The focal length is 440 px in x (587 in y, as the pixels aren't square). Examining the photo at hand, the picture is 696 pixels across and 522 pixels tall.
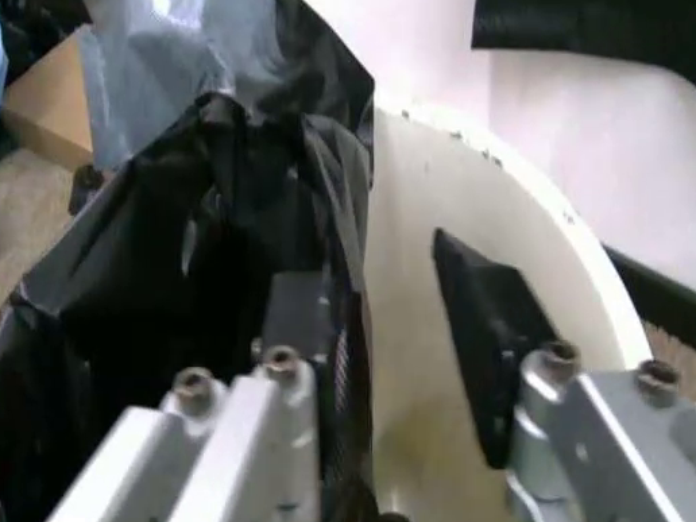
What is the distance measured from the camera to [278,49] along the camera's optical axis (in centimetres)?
19.0

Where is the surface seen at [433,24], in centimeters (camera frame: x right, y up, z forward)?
(9.1, 19.0, 47.2)

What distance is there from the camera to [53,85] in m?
0.643

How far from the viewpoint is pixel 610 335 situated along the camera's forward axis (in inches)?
7.81

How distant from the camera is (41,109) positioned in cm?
62.0

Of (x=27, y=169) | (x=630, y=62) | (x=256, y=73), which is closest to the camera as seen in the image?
(x=256, y=73)

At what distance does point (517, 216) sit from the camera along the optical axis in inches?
9.60

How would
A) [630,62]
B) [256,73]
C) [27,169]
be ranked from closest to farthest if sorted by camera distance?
[256,73]
[630,62]
[27,169]

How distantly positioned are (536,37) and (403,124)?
0.645ft

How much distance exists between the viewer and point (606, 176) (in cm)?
44.9

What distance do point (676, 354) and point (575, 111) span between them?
0.737ft

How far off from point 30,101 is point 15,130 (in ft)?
0.137

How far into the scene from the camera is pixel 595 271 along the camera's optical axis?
0.210m

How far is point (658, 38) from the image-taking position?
1.164 ft

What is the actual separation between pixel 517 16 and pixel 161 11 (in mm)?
303

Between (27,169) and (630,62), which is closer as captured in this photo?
(630,62)

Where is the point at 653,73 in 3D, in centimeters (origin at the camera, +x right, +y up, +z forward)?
(26.3, 12.1, 38.0)

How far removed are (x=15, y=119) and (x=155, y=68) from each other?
59.3 centimetres

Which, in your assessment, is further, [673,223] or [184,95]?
[673,223]

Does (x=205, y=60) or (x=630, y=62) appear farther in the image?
(x=630, y=62)

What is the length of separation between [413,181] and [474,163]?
3.8 cm

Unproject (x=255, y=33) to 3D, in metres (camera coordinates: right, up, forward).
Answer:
(-0.040, 0.074, 0.189)

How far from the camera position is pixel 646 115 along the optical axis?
1.312 feet
